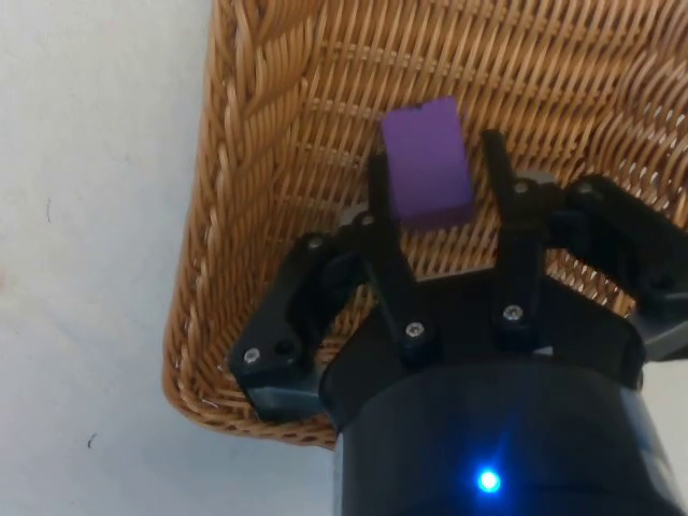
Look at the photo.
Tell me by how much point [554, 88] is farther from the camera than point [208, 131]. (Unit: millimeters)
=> 51
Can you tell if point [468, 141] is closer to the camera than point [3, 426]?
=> yes
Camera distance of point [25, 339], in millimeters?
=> 368
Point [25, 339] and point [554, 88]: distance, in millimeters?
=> 304
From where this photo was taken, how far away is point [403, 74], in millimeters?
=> 275
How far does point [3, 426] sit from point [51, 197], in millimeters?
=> 180
